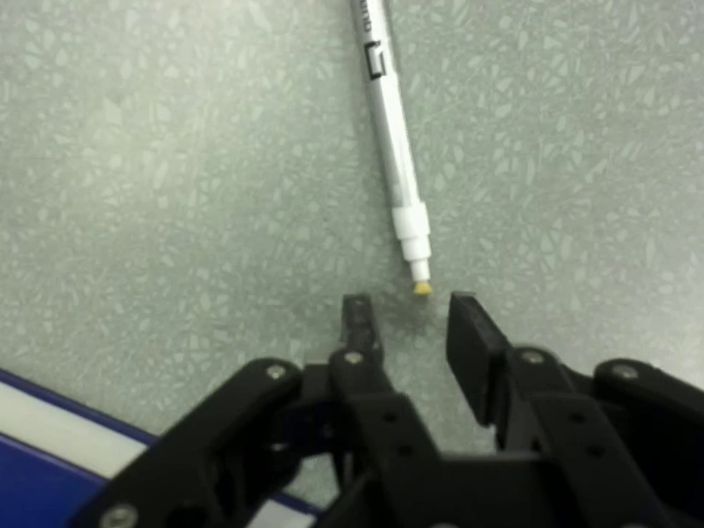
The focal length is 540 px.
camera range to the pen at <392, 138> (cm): 17.5
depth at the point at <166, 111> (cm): 17.3
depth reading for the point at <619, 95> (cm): 18.2
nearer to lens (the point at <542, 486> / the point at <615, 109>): point at <542, 486>
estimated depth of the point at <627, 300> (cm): 19.1
